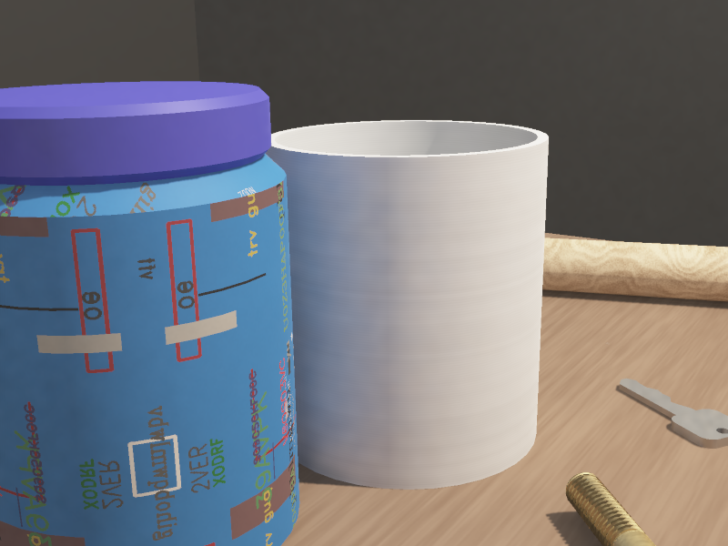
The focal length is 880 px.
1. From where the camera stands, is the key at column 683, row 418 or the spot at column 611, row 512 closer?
the spot at column 611, row 512
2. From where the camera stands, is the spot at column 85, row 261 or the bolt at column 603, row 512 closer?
the spot at column 85, row 261
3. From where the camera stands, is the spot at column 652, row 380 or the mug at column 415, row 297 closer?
the mug at column 415, row 297
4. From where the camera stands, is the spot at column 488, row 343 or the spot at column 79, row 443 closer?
the spot at column 79, row 443
